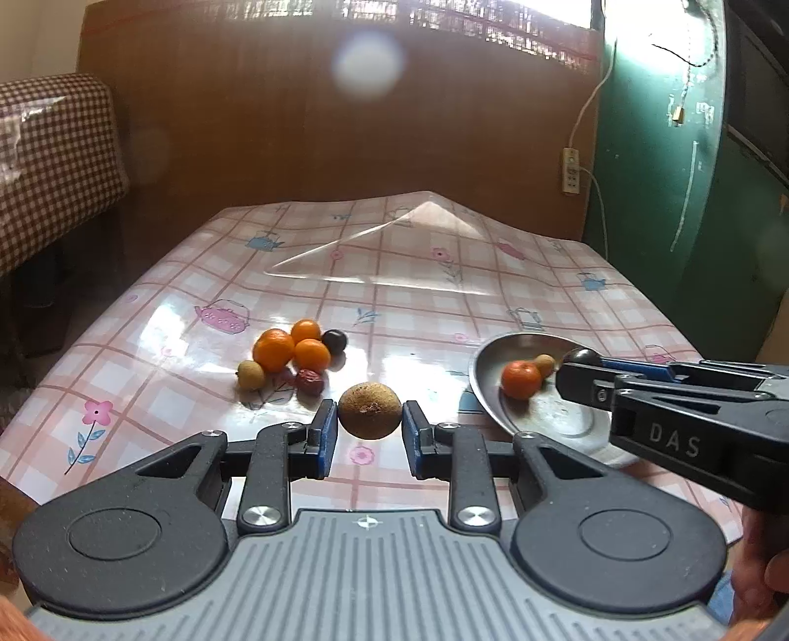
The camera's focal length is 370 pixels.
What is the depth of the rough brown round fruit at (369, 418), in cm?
14.7
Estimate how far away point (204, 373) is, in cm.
29.3
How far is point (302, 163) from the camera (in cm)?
94.4
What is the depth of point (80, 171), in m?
0.664
